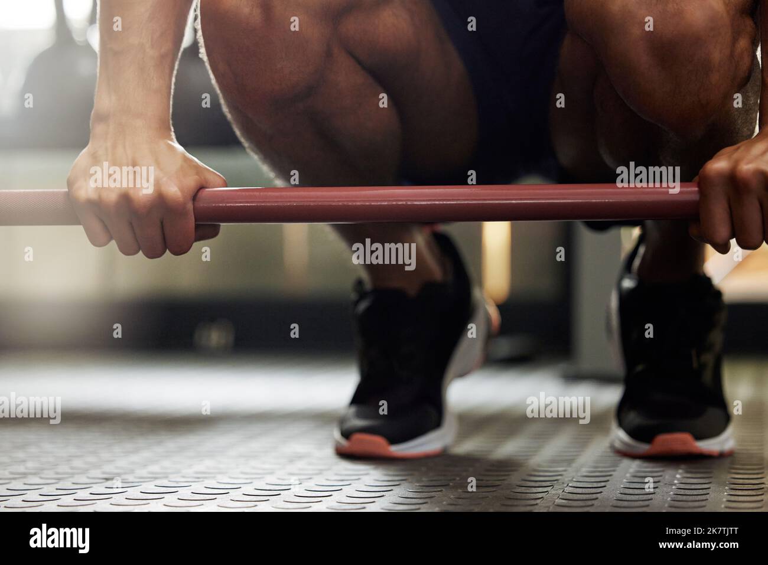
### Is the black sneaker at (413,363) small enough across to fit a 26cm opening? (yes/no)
yes

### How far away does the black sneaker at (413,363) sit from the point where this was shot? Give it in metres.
~1.075m

